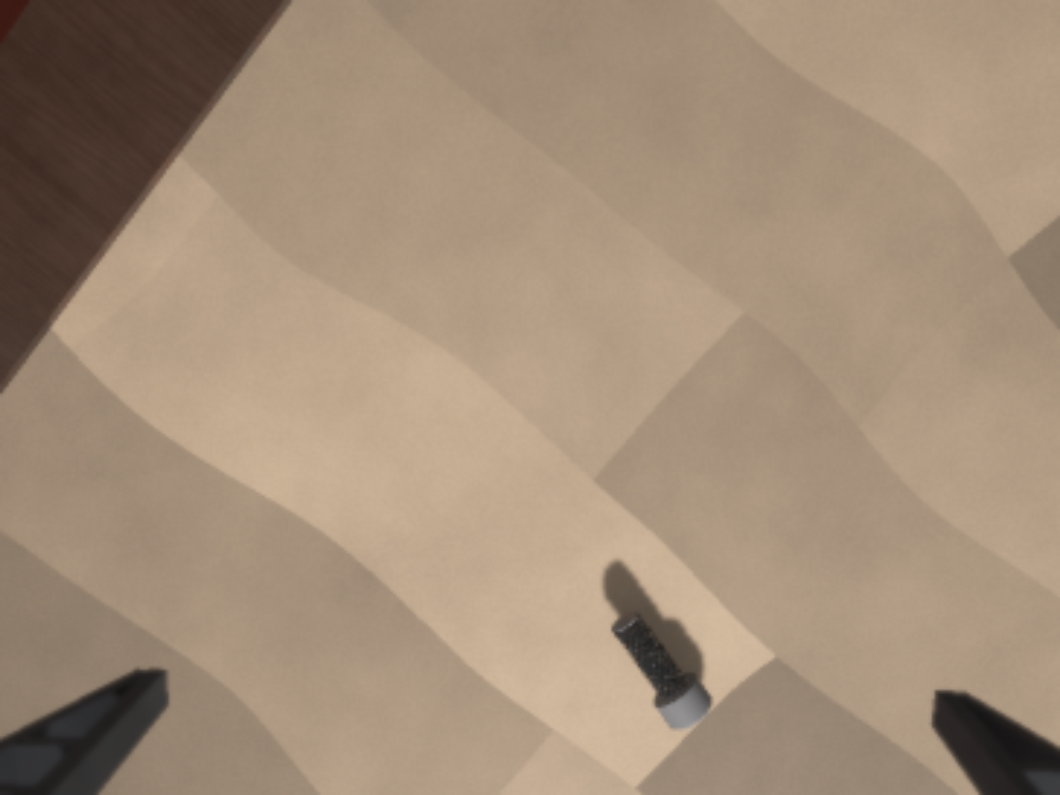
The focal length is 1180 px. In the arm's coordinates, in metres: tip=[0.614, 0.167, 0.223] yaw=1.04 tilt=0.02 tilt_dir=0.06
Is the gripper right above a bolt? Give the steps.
Bolt: pixel (662, 674)
Spot straight below the gripper: (553, 454)
Gap right in the image: about 0.028 m
Gap up in the image: about -0.050 m
Image right, in the arm's axes = (cos(yaw), sin(yaw)) = (cos(1.04), sin(1.04)) = (0.506, 0.862)
Image up, in the arm's axes = (-sin(yaw), cos(yaw)) = (-0.862, 0.506)
Move = gap right * image right + gap up * image up = 0.028 * (0.506, 0.862) + (-0.050) * (-0.862, 0.506) = (0.057, -0.001) m
New position = tip + move = (0.614, 0.167) + (0.057, -0.001) = (0.671, 0.166) m
Distance to move = sqrt(0.057^2 + (-0.001)^2) = 0.057 m
Lined up (within 0.02 m)? 0.057 >= 0.02, so no
